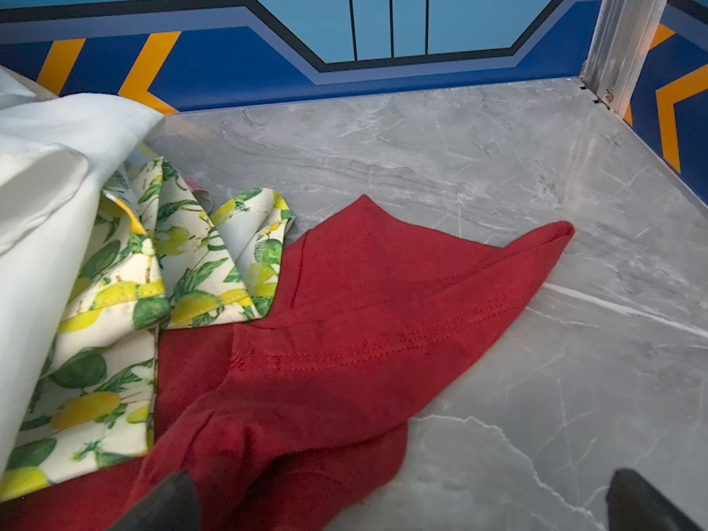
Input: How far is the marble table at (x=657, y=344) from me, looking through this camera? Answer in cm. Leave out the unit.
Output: 20
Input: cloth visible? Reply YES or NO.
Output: YES
